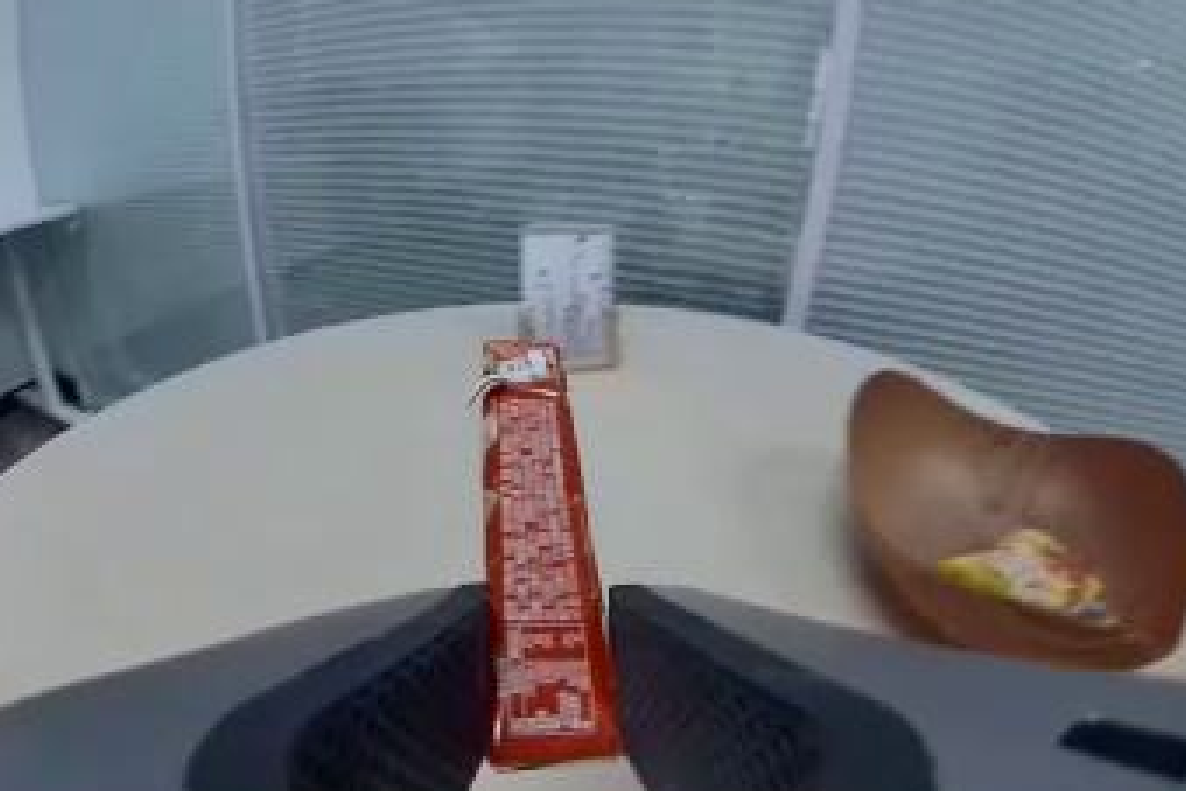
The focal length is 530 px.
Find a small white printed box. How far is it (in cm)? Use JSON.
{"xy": [572, 292], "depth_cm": 52.4}
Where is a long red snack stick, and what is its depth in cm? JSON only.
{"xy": [537, 558], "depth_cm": 11.1}
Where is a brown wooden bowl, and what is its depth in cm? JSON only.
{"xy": [1002, 495], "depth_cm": 30.4}
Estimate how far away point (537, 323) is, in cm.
52.0
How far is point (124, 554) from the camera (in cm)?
26.2
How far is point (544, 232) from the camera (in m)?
0.512
